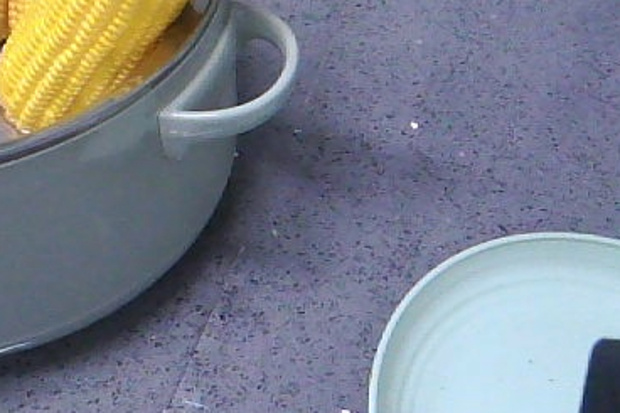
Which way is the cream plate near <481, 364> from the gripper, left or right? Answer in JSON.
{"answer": "right"}
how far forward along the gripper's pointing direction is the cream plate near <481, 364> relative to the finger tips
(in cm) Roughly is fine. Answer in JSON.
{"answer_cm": 22}
